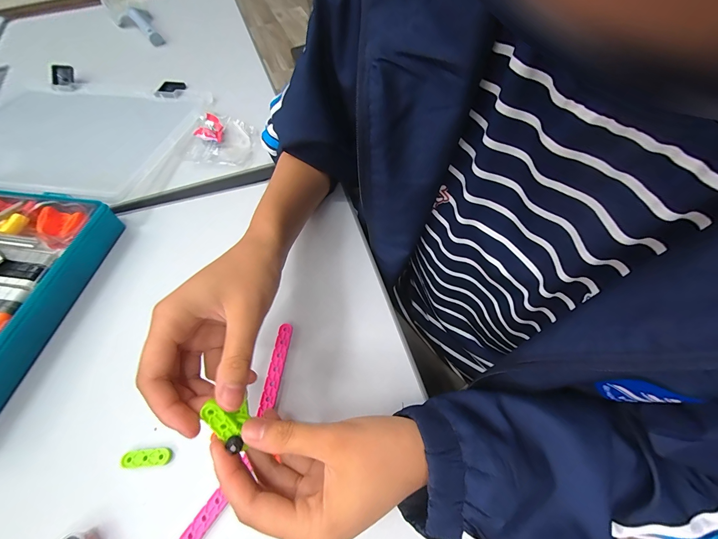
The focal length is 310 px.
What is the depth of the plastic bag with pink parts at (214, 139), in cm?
43.5
